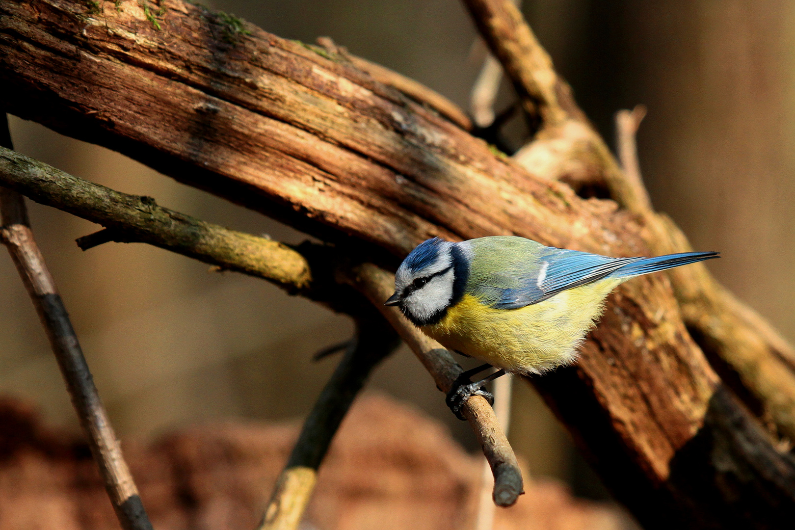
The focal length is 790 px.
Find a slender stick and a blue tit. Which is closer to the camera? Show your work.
Slender stick: at (445, 380), depth ≈ 24.7 cm
Blue tit: at (514, 296), depth ≈ 27.2 cm
Depths: 24.7 < 27.2
Answer: slender stick
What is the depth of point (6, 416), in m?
0.339
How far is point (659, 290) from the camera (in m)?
0.311
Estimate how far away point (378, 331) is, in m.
0.325
